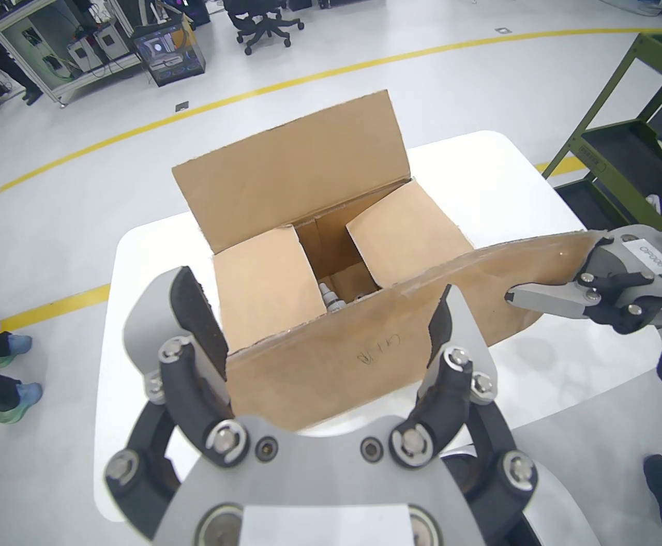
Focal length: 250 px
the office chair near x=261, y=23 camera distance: 214.6 cm
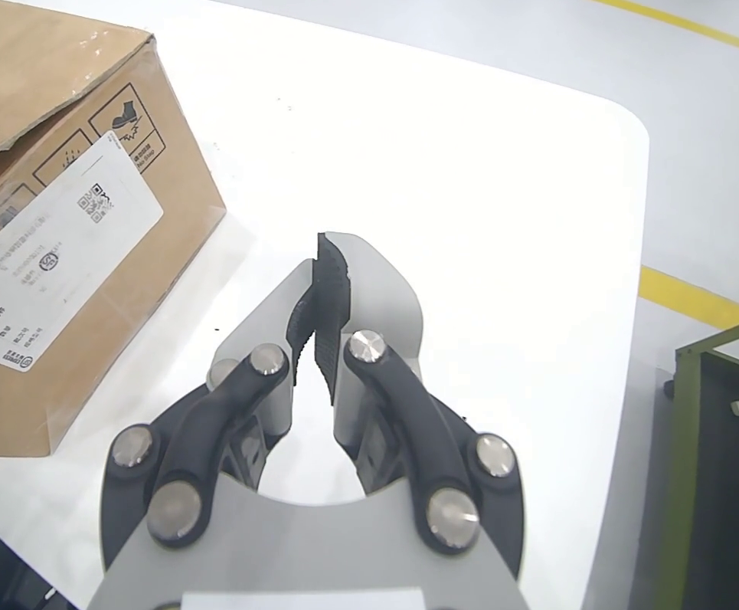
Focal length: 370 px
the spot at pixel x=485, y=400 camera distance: 27.4 cm
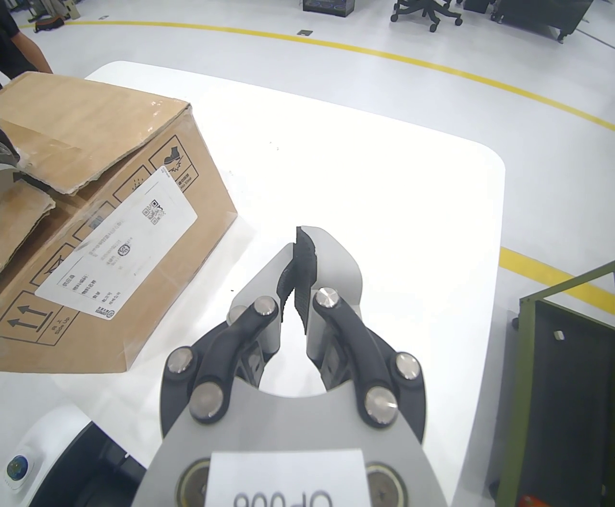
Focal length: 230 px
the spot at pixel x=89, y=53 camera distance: 201.9 cm
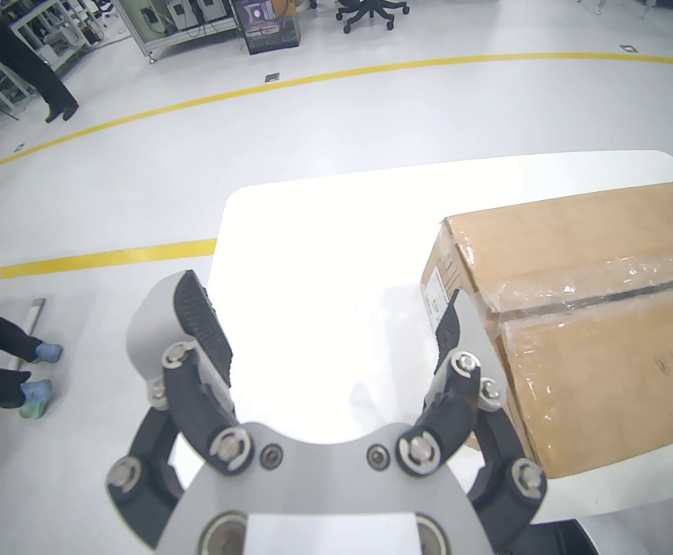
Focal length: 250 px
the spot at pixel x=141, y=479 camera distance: 6.2 cm
